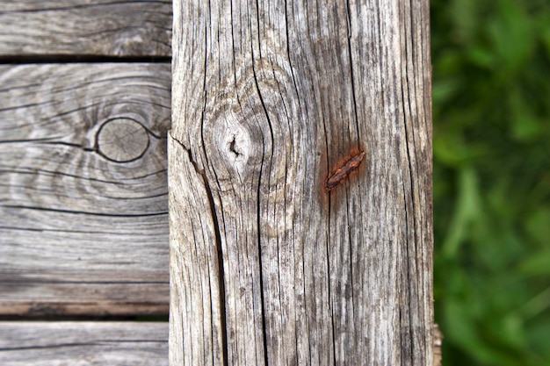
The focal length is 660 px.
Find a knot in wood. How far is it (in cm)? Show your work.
Position in the image: (122, 139)
Opposite edges: (96, 140), (148, 139)
Span in the image = sqrt((148 - 96)**2 + (140 - 139)**2) = 52 px
Physical span ~ 2.2 cm
Depth = focal length * physical span / span in the image = 660 * 2.2 / 52 = 27.9 cm
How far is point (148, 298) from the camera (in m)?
0.283
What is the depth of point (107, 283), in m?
0.282
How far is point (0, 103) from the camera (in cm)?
28.2
